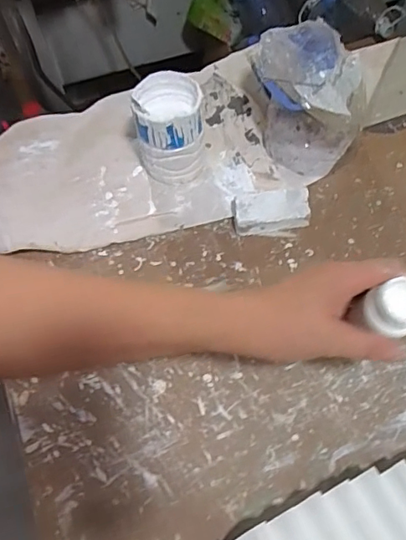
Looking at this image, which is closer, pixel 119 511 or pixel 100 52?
pixel 119 511

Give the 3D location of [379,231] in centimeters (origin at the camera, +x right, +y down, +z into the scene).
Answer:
(17.5, -3.8, 48.9)

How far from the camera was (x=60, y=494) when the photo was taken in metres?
0.380

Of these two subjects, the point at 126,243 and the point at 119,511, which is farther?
the point at 126,243

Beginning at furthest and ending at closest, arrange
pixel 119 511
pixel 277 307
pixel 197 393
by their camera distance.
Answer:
pixel 197 393 > pixel 119 511 > pixel 277 307

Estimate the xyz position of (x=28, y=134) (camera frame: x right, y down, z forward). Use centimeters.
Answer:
(-18.4, -14.3, 56.1)

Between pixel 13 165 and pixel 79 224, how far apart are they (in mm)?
105

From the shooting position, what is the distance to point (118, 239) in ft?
1.632

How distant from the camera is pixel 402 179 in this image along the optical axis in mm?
520

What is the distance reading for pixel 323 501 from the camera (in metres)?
0.333

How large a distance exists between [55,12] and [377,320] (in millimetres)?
1357

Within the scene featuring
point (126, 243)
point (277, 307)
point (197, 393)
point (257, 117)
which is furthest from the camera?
point (257, 117)

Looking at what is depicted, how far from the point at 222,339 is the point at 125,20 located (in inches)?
52.30

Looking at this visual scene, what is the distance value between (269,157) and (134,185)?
0.478 ft

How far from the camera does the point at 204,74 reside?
0.574 metres

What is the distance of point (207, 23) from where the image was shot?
1303 millimetres

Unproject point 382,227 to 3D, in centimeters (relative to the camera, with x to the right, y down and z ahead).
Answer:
(18.0, -4.2, 49.1)

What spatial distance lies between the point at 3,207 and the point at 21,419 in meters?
0.212

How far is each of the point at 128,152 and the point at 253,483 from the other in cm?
36.5

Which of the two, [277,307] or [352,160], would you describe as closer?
[277,307]

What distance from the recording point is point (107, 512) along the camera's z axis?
371 millimetres

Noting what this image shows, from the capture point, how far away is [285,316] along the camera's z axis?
31.6 centimetres

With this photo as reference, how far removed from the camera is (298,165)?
0.528 metres
